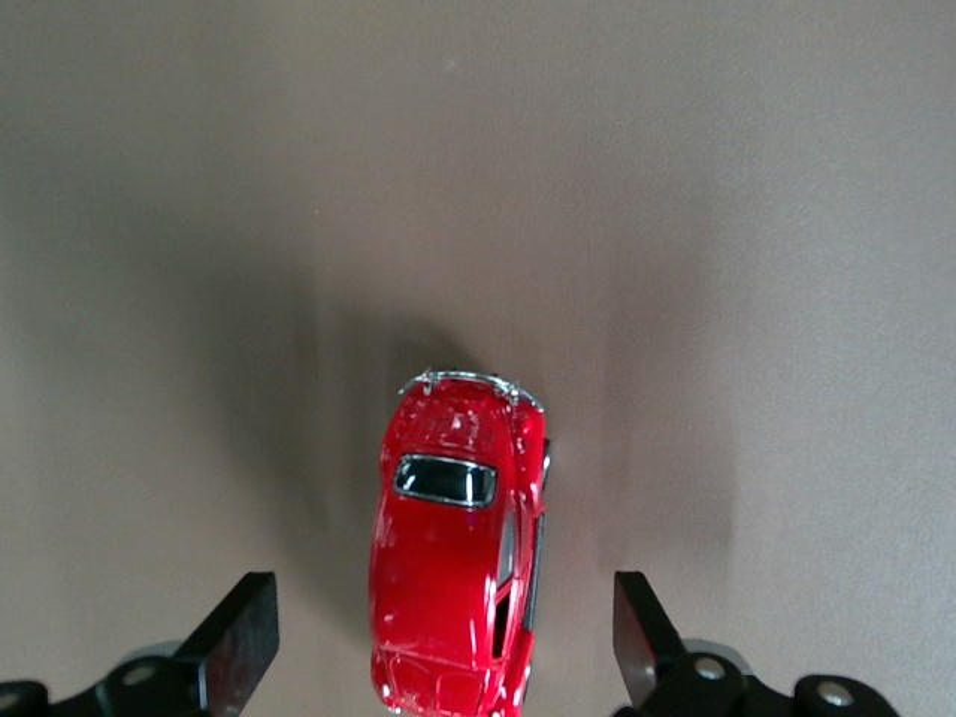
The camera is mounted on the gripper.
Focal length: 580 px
What is the toy at x=466, y=451's position relative to the fingertips, in the tool frame (m)?
=> Right 0.007 m, up 0.044 m, back 0.023 m.
